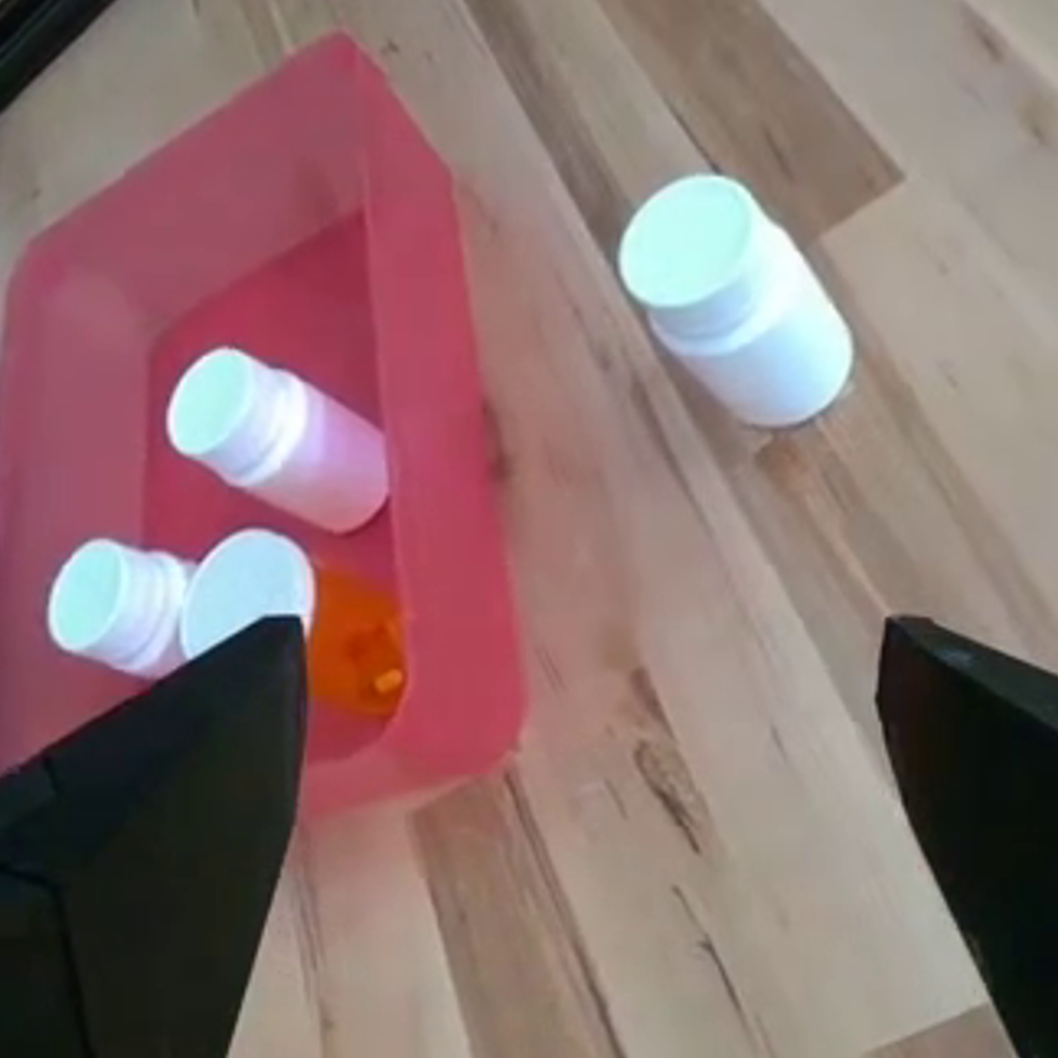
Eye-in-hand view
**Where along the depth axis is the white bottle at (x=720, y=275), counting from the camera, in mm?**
I'd say 242mm.

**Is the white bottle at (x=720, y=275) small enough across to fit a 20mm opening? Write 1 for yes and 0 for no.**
0

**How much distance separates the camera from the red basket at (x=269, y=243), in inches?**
Somewhere near 17.5in.

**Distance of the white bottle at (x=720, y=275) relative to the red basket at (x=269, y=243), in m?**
Straight line: 0.258m.

